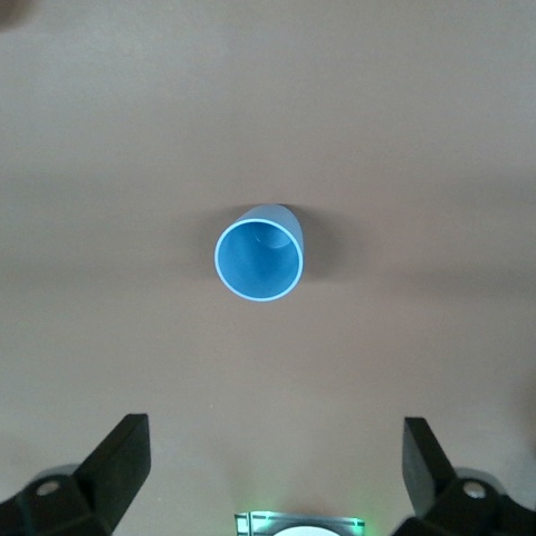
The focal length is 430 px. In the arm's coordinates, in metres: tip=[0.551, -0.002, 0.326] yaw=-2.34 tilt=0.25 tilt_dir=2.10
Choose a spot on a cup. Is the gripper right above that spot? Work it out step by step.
Cup: at (259, 248)
Going straight down, the gripper lands at: (316, 217)
Gap right in the image ~ -0.063 m
Gap up in the image ~ -0.034 m
Image right, in the arm's axes = (cos(yaw), sin(yaw)) = (cos(-2.34), sin(-2.34)) = (-0.696, -0.718)
Image up, in the arm's axes = (-sin(yaw), cos(yaw)) = (0.718, -0.696)
Move = gap right * image right + gap up * image up = -0.063 * (-0.696, -0.718) + (-0.034) * (0.718, -0.696) = (0.019, 0.069) m
Target = tip + move = (0.551, -0.002) + (0.019, 0.069) = (0.570, 0.067) m
Distance to move = sqrt(0.019**2 + 0.069**2) = 0.072 m
Lined up (within 0.02 m)? 0.072 >= 0.02, so no
